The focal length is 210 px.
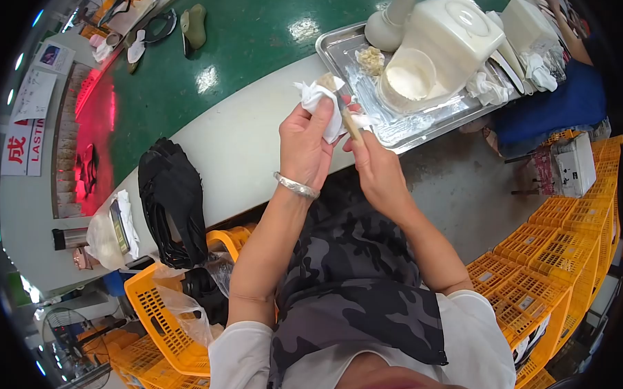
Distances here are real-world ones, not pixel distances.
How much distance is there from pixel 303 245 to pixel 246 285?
178 millimetres

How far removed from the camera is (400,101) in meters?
0.307

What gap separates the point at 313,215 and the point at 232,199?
0.655ft

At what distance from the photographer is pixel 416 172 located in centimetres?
109.7

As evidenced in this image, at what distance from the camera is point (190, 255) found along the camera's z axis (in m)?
0.369

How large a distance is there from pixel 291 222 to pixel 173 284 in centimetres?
87.8

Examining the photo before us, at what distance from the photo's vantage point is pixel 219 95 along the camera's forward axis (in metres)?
0.458

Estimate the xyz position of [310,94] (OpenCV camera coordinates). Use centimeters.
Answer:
(-0.1, -11.0, 21.6)

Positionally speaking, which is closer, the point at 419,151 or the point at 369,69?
the point at 369,69

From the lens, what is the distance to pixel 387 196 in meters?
0.253

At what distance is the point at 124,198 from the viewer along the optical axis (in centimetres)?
45.2

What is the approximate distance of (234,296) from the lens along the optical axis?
0.285 meters

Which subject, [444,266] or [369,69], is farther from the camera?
[369,69]

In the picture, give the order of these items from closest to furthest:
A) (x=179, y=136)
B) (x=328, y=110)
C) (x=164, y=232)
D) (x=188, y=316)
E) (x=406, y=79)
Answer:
1. (x=328, y=110)
2. (x=406, y=79)
3. (x=164, y=232)
4. (x=179, y=136)
5. (x=188, y=316)

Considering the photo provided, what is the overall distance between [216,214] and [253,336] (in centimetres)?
26.7

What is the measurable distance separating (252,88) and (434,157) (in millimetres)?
1097

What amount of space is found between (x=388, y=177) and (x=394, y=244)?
10.08 inches

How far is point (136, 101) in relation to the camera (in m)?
0.520

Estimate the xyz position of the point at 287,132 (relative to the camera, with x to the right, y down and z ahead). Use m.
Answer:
(-0.028, -0.071, 0.234)

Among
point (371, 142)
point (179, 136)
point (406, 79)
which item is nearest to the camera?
point (371, 142)

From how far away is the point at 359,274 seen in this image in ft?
1.210

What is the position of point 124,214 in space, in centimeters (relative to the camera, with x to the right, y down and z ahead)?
(-55.2, 6.3, 44.3)
